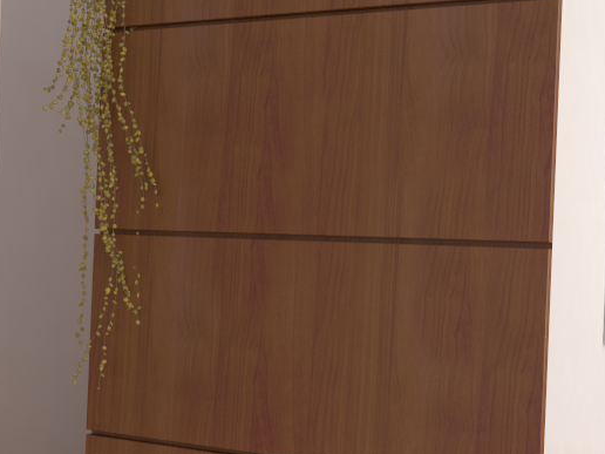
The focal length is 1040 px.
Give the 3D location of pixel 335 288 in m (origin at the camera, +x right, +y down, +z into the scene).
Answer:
(0.06, 0.11, 1.82)

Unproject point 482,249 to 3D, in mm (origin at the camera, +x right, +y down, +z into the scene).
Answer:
(295, 37, 1713)

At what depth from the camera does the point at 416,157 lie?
5.81ft

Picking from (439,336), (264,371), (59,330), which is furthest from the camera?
(59,330)

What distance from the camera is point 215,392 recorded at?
192 cm

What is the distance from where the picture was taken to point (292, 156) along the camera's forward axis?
73.8 inches

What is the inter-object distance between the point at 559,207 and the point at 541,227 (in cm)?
7

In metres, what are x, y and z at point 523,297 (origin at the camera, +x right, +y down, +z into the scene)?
(0.36, 0.11, 1.68)

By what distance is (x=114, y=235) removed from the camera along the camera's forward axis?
6.61ft

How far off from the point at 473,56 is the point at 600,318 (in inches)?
26.1

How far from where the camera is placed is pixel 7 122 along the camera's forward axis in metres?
4.49

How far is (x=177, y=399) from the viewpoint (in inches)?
77.1

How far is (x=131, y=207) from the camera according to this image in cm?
202

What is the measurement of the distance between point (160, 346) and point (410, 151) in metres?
0.62

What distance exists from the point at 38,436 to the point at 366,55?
3421 mm

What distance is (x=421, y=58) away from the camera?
1776mm

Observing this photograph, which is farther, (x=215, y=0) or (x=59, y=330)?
(x=59, y=330)

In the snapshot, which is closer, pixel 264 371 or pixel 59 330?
pixel 264 371

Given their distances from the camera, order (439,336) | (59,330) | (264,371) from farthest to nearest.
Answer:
(59,330), (264,371), (439,336)

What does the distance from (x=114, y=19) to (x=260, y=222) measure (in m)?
0.52

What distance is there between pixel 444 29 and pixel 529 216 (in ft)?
1.14

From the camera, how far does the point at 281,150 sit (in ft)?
6.18

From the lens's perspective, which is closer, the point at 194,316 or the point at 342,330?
the point at 342,330
